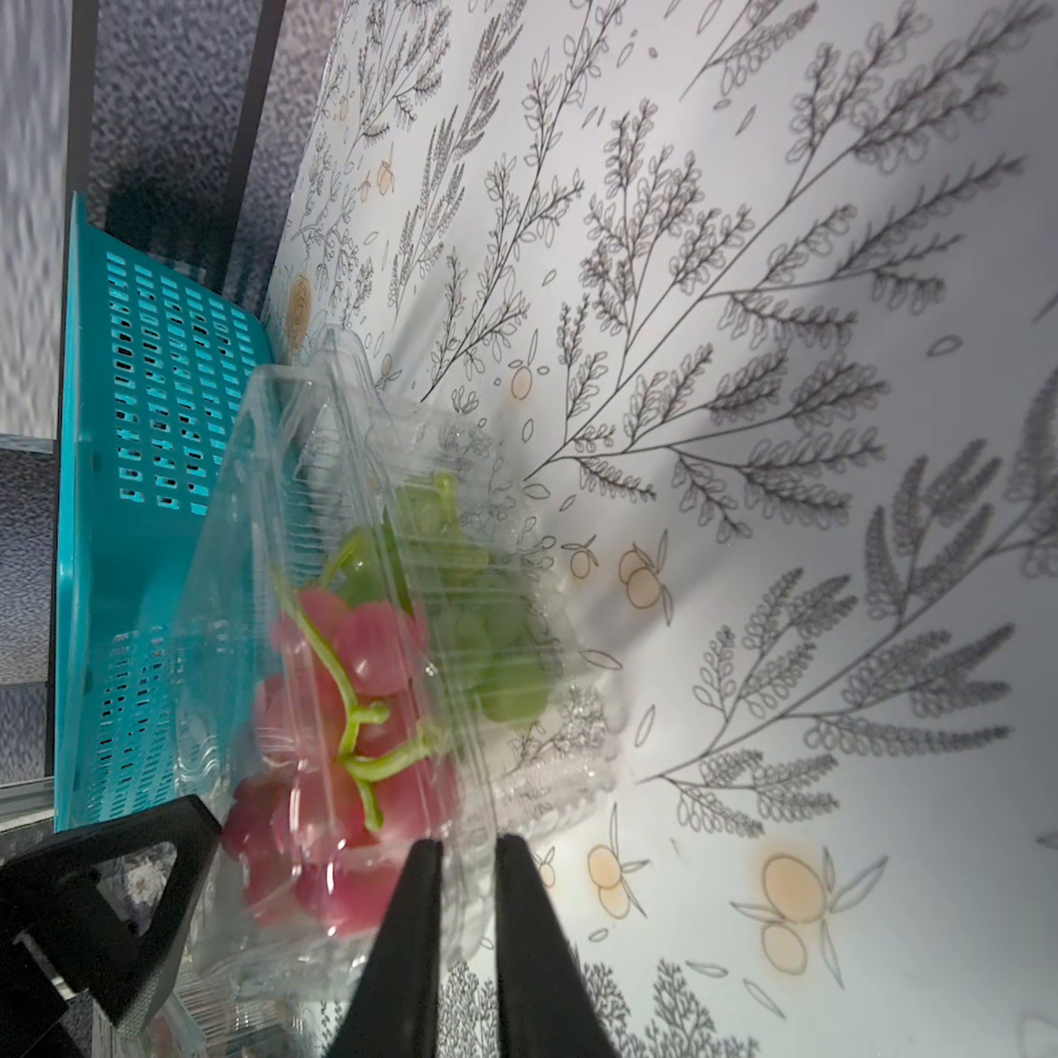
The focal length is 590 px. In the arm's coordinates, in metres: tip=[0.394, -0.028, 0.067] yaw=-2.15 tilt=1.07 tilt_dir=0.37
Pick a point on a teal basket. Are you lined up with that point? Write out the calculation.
Teal basket: pixel (167, 350)
Going straight down, the gripper lands at: (685, 801)
Gap right in the image ≈ -0.231 m
Gap up in the image ≈ 0.147 m
Image right, in the arm's axes = (cos(yaw), sin(yaw)) = (cos(-2.15), sin(-2.15)) = (-0.547, -0.837)
Image up, in the arm's axes = (-sin(yaw), cos(yaw)) = (0.837, -0.547)
Move = gap right * image right + gap up * image up = -0.231 * (-0.547, -0.837) + 0.147 * (0.837, -0.547) = (0.249, 0.113) m
Goal = tip + move = (0.394, -0.028) + (0.249, 0.113) = (0.643, 0.085) m
Length of the move = sqrt(0.249^2 + 0.113^2) = 0.273 m
Lined up (within 0.02 m)? 0.273 >= 0.02, so no
